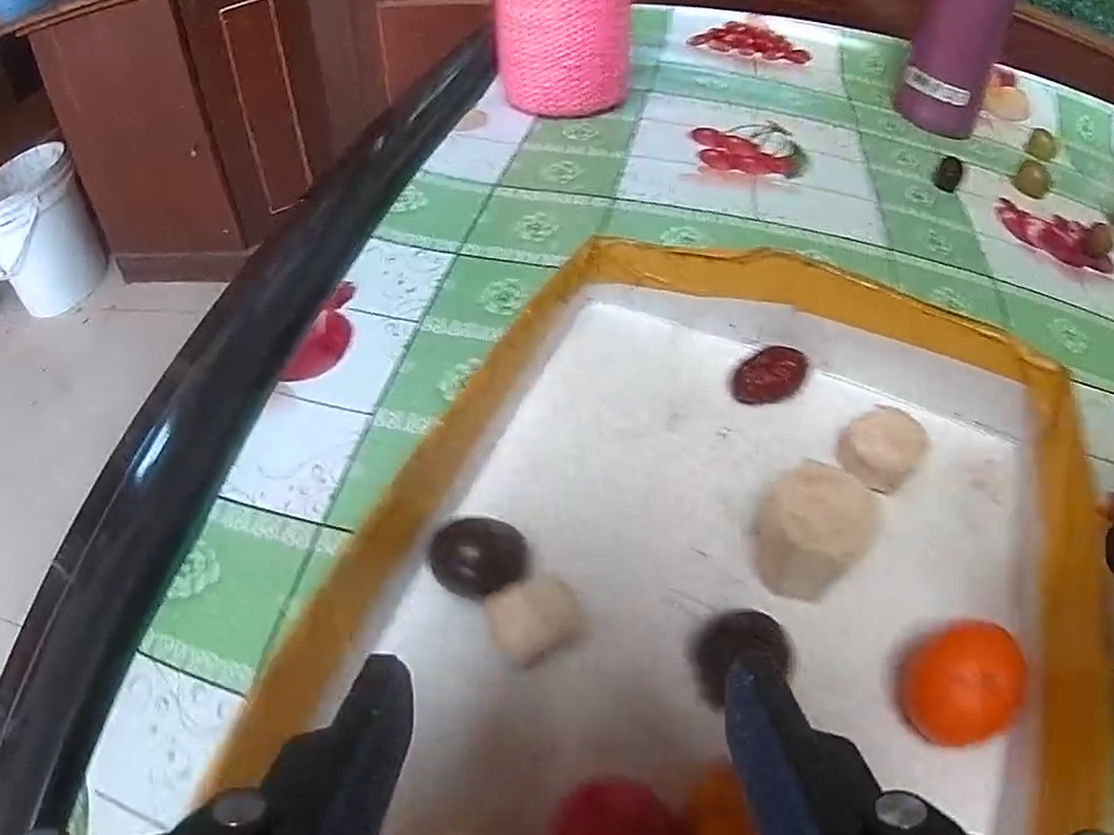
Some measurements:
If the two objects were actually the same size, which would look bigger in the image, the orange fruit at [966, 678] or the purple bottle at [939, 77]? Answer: The orange fruit.
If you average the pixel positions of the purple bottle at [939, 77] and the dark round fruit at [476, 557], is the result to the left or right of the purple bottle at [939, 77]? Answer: Left.
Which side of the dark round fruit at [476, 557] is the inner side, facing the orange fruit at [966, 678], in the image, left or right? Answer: Right.
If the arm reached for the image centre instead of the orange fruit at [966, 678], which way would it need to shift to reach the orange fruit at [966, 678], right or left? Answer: Right.
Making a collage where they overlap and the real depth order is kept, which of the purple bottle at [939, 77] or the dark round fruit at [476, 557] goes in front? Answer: The dark round fruit.
